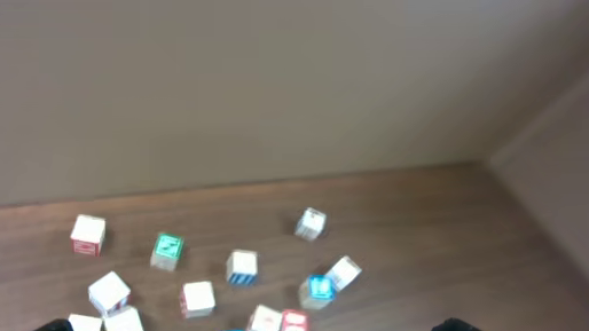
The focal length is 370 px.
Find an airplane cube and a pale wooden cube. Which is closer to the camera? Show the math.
Airplane cube: pixel (89, 228), depth ≈ 42.9 cm
Pale wooden cube: pixel (123, 322), depth ≈ 37.4 cm
Compare the depths: 37.4 < 42.9
Closer to the camera: pale wooden cube
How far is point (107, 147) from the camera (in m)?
0.438
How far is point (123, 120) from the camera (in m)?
0.416
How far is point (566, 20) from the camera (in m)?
0.576
